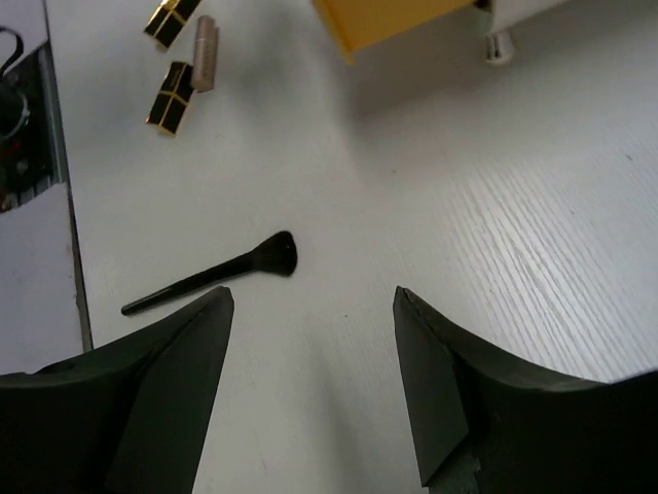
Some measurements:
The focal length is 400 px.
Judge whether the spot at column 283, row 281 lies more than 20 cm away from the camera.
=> yes
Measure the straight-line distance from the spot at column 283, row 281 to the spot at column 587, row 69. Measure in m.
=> I'd say 0.279 m.
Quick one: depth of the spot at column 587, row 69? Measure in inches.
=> It's roughly 11.3 in from the lens.
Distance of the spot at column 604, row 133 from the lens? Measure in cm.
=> That's 27.4 cm.
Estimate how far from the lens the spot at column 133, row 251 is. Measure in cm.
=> Looks like 41.2 cm.
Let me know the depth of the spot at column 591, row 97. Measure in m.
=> About 0.282 m.
